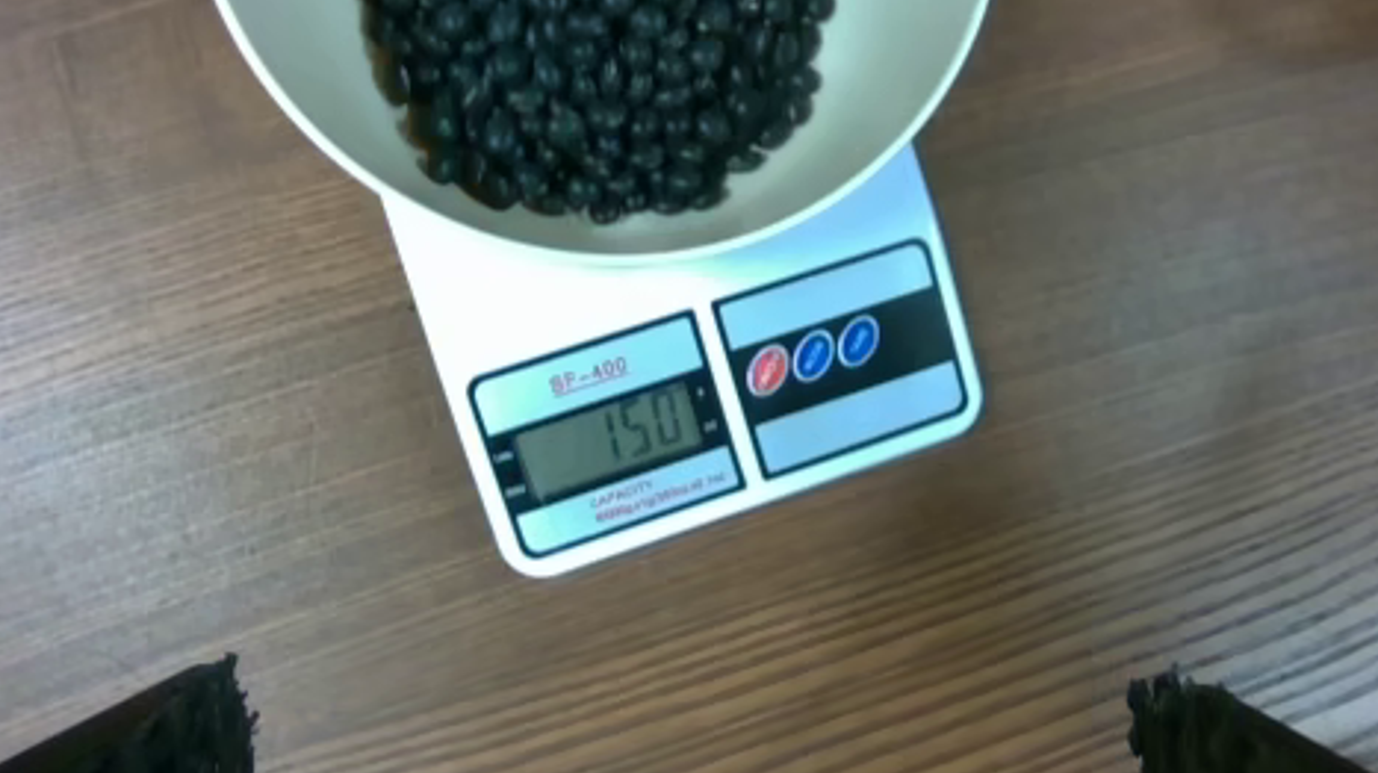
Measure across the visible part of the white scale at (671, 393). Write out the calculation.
Actual size ≈ 15.1 cm
Edges: (450, 396), (940, 235)
Size in the image = √((940 - 450)² + (396 - 235)²) = 516 px
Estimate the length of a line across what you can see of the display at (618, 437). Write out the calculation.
Actual size ≈ 5.2 cm
Edges: (523, 469), (694, 413)
Size in the image = √((694 - 523)² + (469 - 413)²) = 180 px
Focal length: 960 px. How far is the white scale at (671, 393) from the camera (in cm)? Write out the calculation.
Depth = focal length × actual size / size in the image = 960 × 15.1 / 516 = 28.1 cm
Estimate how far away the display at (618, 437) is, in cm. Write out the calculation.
Depth = focal length × actual size / size in the image = 960 × 5.2 / 180 = 27.7 cm
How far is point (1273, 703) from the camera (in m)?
0.327
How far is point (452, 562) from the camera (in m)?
0.291
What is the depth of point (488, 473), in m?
0.274
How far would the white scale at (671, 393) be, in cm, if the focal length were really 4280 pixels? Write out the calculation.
Depth = focal length × actual size / size in the image = 4280 × 15.1 / 516 = 125.2 cm
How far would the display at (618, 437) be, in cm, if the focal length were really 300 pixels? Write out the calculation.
Depth = focal length × actual size / size in the image = 300 × 5.2 / 180 = 8.7 cm
